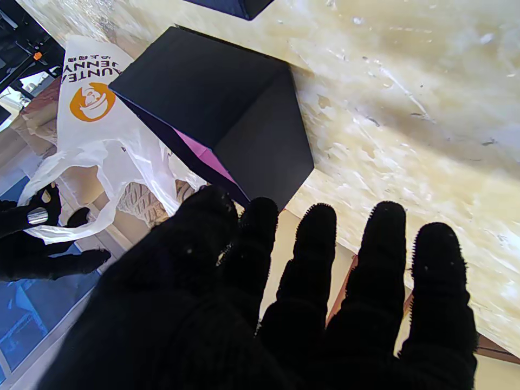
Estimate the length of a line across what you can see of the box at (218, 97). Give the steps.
Actual size ~ 17.6 cm
Edges: (158, 37), (304, 182)
Apparent size = sqrt((304 - 158)**2 + (182 - 37)**2) = 206 px
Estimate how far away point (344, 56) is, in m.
0.155
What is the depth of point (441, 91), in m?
0.134
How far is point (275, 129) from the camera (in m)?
0.214
